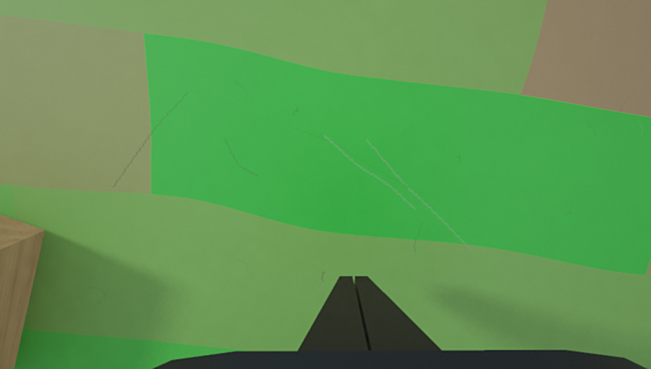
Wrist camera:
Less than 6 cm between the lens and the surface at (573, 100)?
nope
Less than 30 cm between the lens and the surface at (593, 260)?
yep
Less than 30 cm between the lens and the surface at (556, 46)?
yep
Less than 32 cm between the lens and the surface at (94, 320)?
yep
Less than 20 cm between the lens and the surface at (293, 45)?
yep
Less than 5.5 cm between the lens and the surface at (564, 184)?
nope
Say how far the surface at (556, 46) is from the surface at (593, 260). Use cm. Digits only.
7.4
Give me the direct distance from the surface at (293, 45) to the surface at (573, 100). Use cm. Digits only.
9.0
